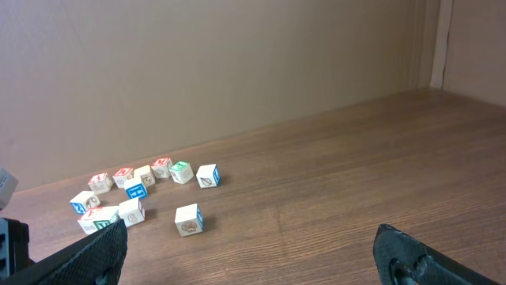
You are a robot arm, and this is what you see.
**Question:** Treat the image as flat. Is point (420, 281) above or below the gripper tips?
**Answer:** Below

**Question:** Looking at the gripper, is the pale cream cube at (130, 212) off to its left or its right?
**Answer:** Left

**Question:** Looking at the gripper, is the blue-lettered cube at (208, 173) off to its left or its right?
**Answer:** Left

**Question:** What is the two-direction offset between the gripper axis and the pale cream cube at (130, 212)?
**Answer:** 187 millimetres left and 192 millimetres down

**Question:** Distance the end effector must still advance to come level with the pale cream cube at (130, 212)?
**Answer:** 241 millimetres

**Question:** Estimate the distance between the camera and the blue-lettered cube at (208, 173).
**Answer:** 444 millimetres

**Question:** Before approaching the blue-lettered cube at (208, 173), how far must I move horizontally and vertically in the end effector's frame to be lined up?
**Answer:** 75 millimetres left and 163 millimetres down

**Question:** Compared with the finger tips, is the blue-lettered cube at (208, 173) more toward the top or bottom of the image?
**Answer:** Top

